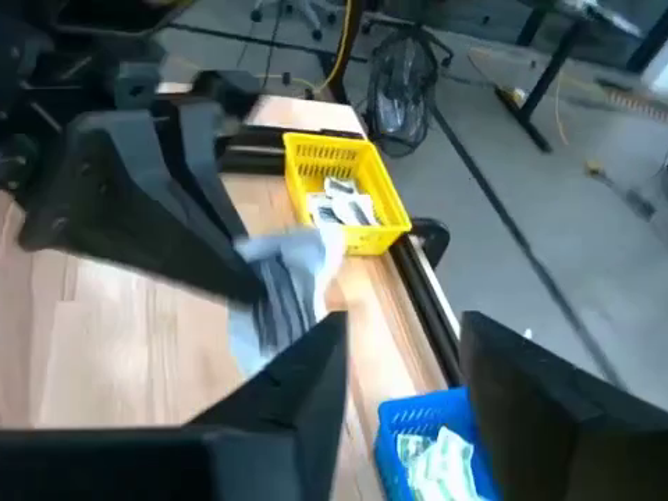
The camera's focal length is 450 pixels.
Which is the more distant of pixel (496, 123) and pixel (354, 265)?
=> Pixel (496, 123).
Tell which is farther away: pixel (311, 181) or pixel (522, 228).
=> Pixel (522, 228).
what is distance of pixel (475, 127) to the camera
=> 110.3 inches.
